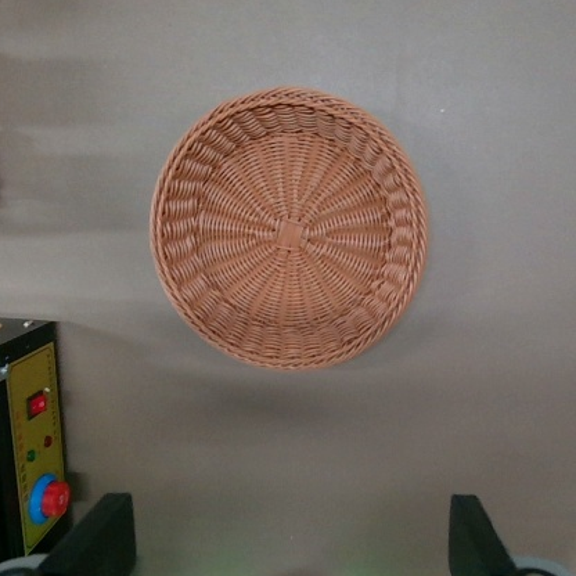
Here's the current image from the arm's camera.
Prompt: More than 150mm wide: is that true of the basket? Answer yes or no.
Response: yes

